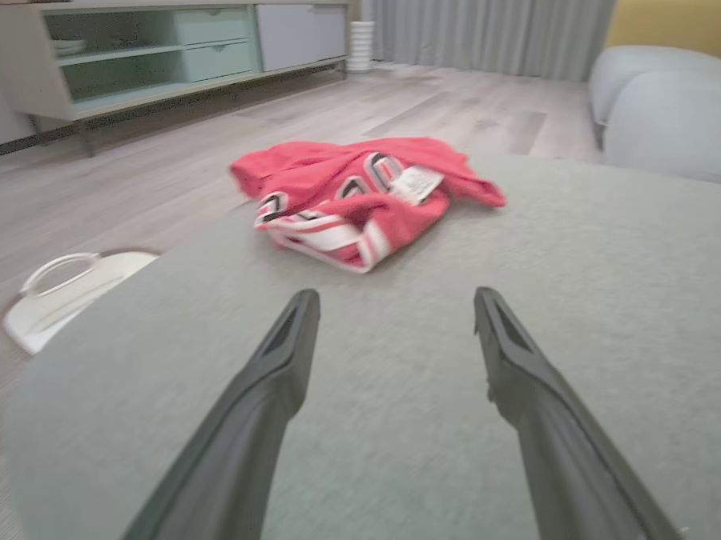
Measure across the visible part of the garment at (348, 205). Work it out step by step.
Physical span ≈ 18.7 cm
Edge pixels: (258, 210), (505, 199)
Span in the image = √((505 − 258)² + (210 − 199)²) = 247 px
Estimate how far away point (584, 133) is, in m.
1.91
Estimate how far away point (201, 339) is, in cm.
21.7
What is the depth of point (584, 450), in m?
0.06
